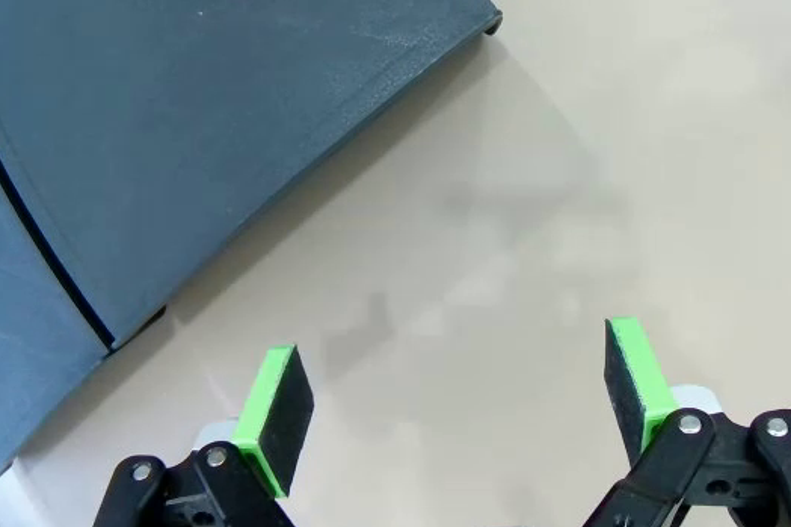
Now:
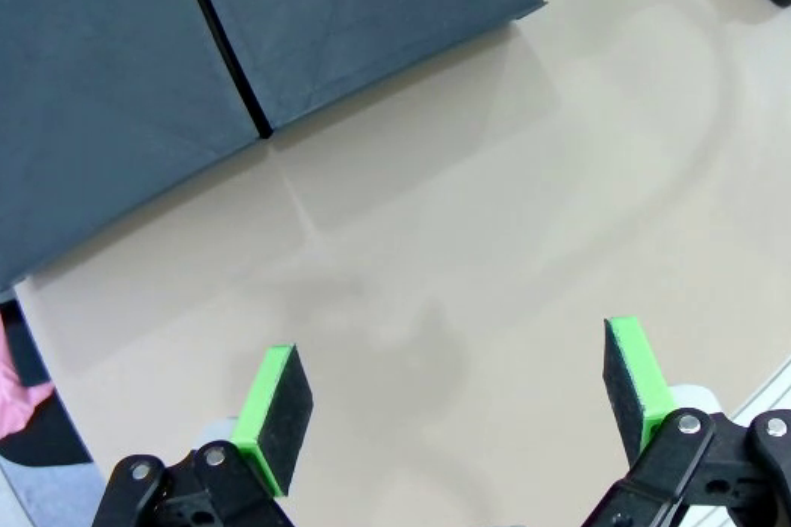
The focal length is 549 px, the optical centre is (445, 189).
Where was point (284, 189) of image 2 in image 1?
[202, 374]
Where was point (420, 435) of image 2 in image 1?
out of view
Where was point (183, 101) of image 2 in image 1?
[25, 316]
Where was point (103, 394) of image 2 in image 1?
out of view
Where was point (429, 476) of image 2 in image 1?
out of view
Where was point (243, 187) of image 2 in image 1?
[161, 373]
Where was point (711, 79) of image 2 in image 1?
out of view
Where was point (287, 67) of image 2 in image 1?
[105, 253]
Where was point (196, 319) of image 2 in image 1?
hidden
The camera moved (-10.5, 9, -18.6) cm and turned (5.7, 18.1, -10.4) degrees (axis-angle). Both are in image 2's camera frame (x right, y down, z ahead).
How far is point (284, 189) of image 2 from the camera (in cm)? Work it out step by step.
In image 1: (202, 374)
Lens distortion: too large to triangulate
Estimated depth ≈ 38.4 cm
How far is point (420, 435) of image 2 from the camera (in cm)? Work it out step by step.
In image 1: out of view, so can't triangulate
Estimated depth ≈ 36.7 cm
